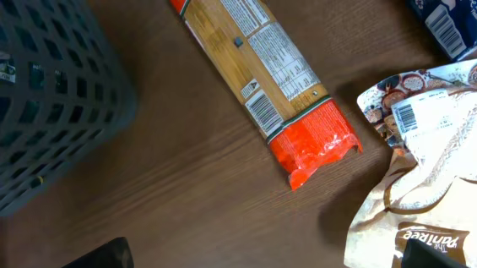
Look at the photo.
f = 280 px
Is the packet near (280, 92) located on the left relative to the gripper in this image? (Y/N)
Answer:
N
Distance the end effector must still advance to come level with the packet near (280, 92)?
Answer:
21.2 centimeters
